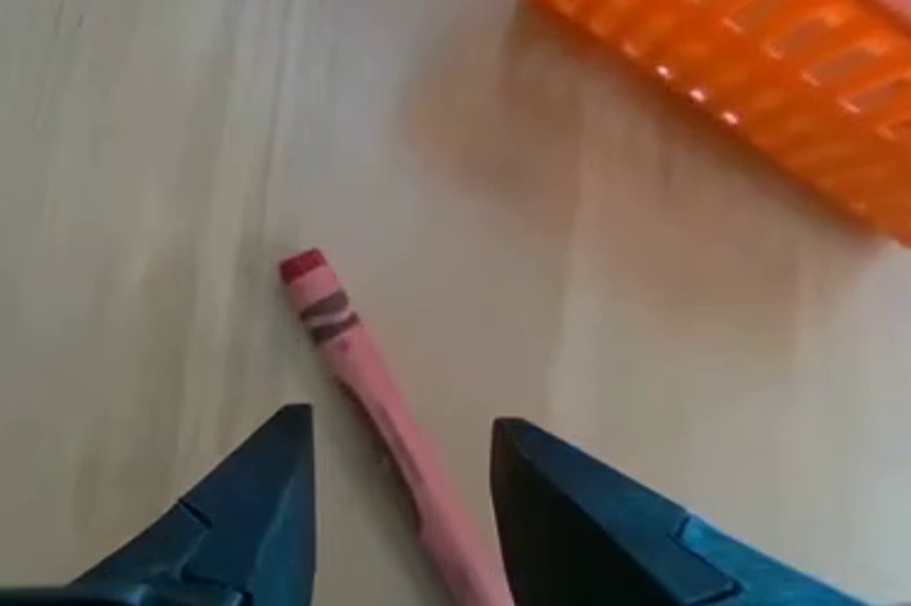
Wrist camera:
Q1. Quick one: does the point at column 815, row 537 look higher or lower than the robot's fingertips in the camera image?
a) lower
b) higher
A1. a)

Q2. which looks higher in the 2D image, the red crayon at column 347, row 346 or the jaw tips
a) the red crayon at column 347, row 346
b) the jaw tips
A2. a)

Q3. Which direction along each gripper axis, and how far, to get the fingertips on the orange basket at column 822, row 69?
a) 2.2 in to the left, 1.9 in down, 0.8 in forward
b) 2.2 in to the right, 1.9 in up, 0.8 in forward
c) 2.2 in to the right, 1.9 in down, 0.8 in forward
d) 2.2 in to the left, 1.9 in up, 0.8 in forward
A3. b)

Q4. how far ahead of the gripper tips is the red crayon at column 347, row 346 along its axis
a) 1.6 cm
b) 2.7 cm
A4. b)

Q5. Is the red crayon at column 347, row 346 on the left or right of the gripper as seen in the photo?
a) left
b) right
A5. a)

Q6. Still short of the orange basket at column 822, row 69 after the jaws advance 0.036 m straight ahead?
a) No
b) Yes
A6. a)

